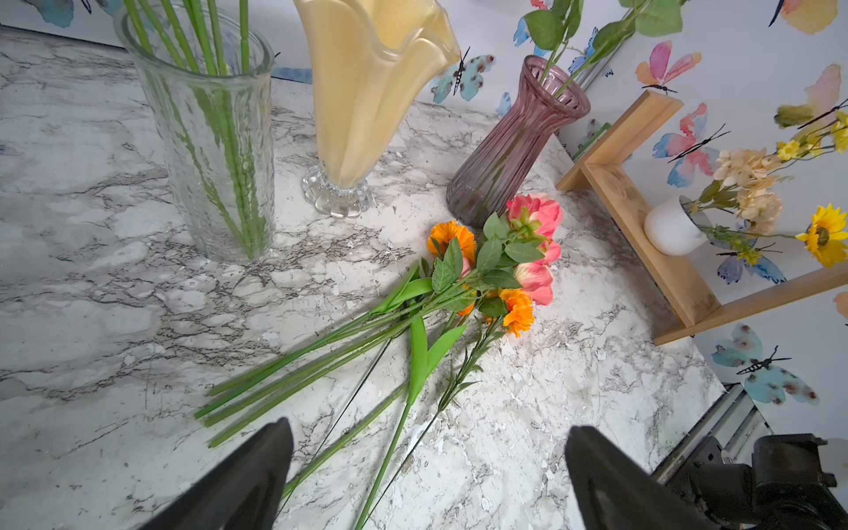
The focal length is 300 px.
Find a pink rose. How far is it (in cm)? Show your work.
Position in the image: (534, 277)
Edges: (525, 263), (551, 301)
Apparent span = √((551 - 525)² + (301 - 263)²) = 46 px
Physical span ≈ 5.9 cm
Distance = focal length × physical span / apparent span = 300 × 5.9 / 46 = 38.5 cm
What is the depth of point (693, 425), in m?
0.495
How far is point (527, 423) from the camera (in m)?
0.375
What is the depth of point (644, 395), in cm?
48.3
